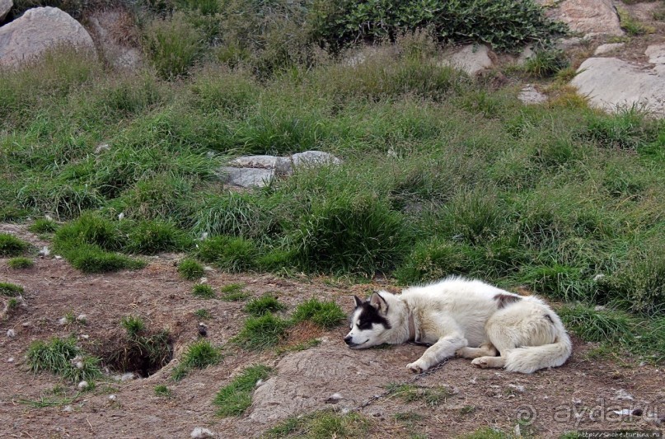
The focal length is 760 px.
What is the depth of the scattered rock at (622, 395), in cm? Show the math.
Edge pixels: (614, 397), (633, 397)
True size: about 12.8 cm
Apparent size = 633 - 614 = 19 px
Distance = focal length * true size / apparent size = 760 * 12.8 / 19 = 512.0 cm
